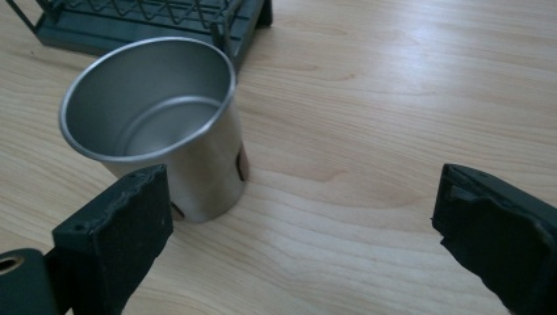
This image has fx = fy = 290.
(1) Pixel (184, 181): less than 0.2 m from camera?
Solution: Yes.
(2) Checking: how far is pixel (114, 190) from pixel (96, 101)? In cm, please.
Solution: 9.5 cm.
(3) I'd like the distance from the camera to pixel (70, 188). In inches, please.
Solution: 7.9 in.
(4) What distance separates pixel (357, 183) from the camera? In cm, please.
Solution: 18.8 cm.
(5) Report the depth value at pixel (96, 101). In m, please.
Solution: 0.143 m.
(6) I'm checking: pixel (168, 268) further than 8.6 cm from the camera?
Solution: Yes.
